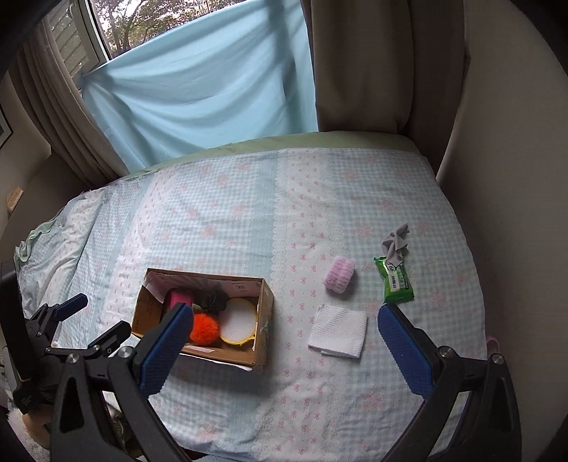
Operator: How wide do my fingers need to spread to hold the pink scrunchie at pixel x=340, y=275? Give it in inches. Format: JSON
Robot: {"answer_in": 2}
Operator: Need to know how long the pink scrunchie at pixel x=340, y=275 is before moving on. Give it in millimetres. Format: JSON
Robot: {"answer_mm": 80}
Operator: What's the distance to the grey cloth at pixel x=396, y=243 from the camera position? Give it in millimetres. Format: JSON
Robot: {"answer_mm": 456}
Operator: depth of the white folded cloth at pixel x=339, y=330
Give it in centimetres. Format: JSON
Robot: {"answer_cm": 43}
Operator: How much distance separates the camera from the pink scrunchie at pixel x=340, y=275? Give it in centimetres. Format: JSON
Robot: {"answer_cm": 45}
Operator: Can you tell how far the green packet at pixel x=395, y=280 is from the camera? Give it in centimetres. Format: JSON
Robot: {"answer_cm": 43}
